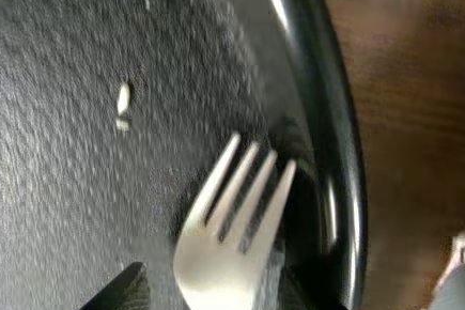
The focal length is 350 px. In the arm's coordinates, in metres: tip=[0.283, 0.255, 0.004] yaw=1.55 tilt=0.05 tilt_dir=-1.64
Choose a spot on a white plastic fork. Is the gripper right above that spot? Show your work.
White plastic fork: at (222, 251)
Going straight down, the gripper lands at: (213, 282)
Gap right in the picture ≈ 0.002 m
Gap up in the picture ≈ 0.009 m
Picture right, in the arm's axes = (cos(yaw), sin(yaw)) = (cos(1.55), sin(1.55)) = (0.021, 1.000)
Picture up, in the arm's axes = (-sin(yaw), cos(yaw)) = (-1.000, 0.021)
Move = gap right × picture right + gap up × picture up = 0.002 × (0.021, 1.000) + 0.009 × (-1.000, 0.021) = (-0.009, 0.002) m
New position = tip + move = (0.283, 0.255) + (-0.009, 0.002) = (0.274, 0.257) m
Length of the move = √((-0.009)² + 0.002²) = 0.009 m
Lined up (within 0.02 m)? 0.009 < 0.02, so yes
